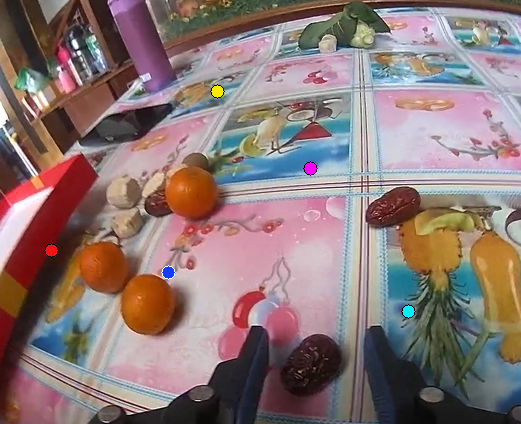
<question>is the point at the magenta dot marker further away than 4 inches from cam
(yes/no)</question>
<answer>yes</answer>
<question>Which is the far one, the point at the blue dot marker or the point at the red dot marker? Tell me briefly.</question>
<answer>The point at the red dot marker is farther.</answer>
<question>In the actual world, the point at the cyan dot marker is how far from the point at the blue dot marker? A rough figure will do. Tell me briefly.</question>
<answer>Best guess: 5 inches.</answer>
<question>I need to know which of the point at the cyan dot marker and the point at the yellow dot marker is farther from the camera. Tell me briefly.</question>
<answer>I'd go with the point at the yellow dot marker.</answer>
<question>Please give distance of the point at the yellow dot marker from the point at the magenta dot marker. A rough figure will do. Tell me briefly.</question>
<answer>~10 inches</answer>
